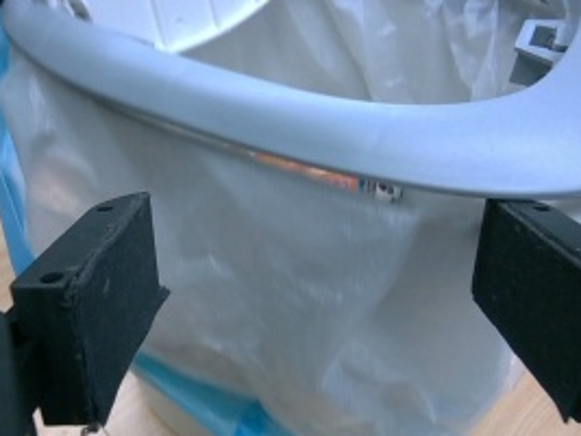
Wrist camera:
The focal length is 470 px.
Distance (the point at (x=255, y=288), the white-and-blue bag seen at (x=281, y=291)) (millimetres) ... 8
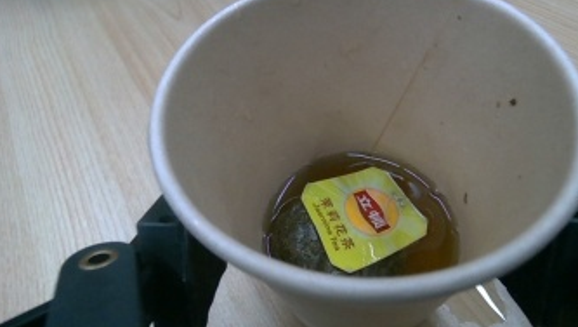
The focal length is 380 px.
Distance (the paper cup seen at (x=368, y=113), the point at (x=228, y=155)) (millimetres) ... 45
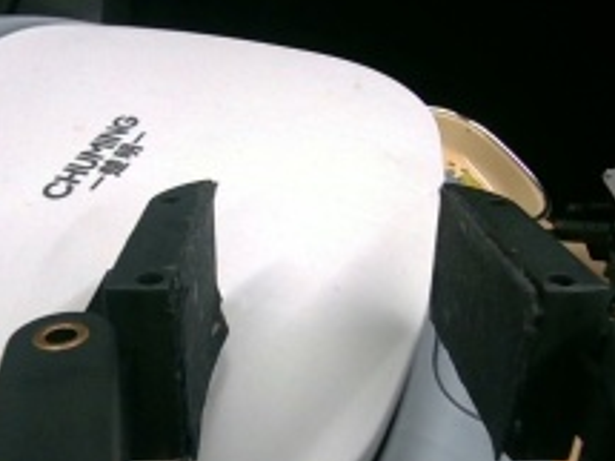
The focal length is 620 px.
Distance (the point at (x=416, y=21), the point at (x=90, y=336)) (millimetres) ... 1178
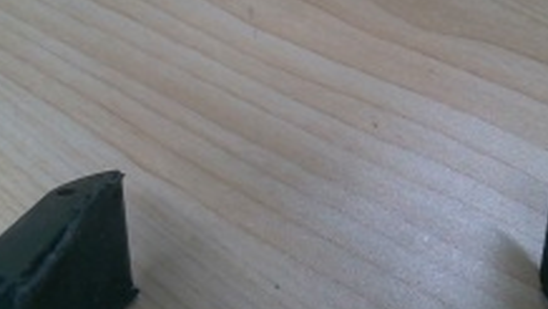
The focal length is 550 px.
Distance (the point at (x=79, y=74), the point at (x=61, y=277)) (millimetres) ... 72
